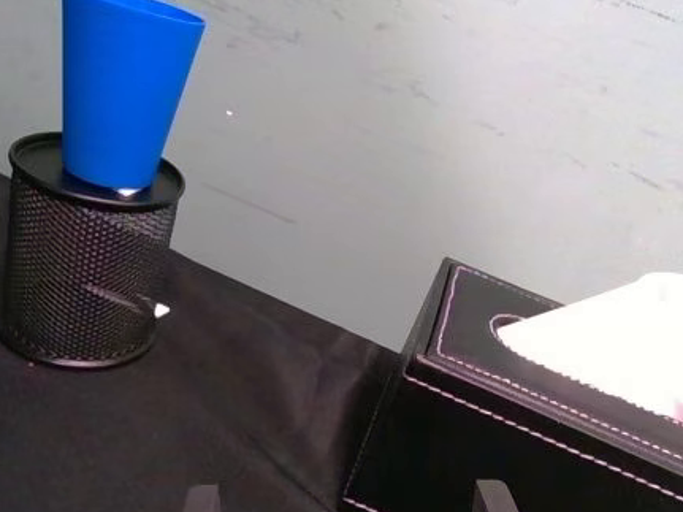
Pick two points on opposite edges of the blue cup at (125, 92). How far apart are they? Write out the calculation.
Real span ≈ 5.1 cm
Edges: (63, 73), (177, 108)
Span in the image = √((177 − 63)² + (108 − 73)²) = 119 px
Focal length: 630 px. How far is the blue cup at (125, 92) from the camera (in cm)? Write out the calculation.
Depth = focal length × real span / span in the image = 630 × 5.1 / 119 = 27.0 cm
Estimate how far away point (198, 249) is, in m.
0.783
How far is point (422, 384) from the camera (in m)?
0.253
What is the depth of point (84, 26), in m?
0.258
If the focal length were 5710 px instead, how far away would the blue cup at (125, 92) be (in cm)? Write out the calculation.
Depth = focal length × real span / span in the image = 5710 × 5.1 / 119 = 244.7 cm
